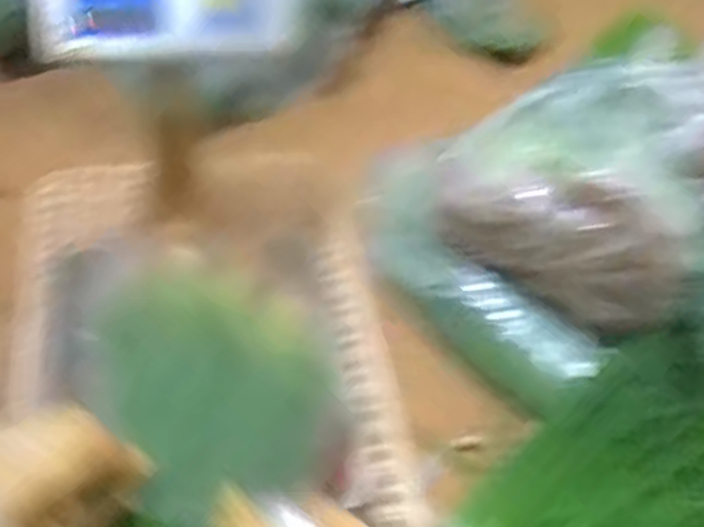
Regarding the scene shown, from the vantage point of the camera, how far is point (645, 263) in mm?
924

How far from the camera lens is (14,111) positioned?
4.217ft

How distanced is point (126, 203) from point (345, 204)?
310mm

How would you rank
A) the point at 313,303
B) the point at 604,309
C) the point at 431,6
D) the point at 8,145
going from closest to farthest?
the point at 313,303 → the point at 604,309 → the point at 8,145 → the point at 431,6

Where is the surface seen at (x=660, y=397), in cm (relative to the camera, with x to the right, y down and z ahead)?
(35.2, 15.5, 94.1)

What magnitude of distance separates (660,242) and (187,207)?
1.776 feet

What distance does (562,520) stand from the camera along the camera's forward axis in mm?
872

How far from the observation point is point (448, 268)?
1.045 meters

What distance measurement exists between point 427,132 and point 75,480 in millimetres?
1341

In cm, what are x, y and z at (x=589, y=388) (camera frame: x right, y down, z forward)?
(28.2, 15.0, 97.4)

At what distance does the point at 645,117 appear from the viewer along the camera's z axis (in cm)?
91.4

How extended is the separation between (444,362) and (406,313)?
0.081 m

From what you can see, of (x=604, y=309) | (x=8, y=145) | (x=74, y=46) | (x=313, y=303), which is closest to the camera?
(x=74, y=46)

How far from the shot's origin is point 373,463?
0.764 m

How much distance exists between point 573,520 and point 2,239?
86.6 centimetres

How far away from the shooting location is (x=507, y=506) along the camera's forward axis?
90.4 centimetres

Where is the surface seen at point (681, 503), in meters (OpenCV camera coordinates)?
(0.346, 0.255, 0.867)

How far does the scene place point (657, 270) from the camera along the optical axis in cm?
92.8

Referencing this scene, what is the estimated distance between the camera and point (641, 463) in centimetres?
91.2

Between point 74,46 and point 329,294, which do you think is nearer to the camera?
point 74,46

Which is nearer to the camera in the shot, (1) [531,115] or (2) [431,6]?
(1) [531,115]

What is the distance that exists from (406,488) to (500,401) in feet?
0.881
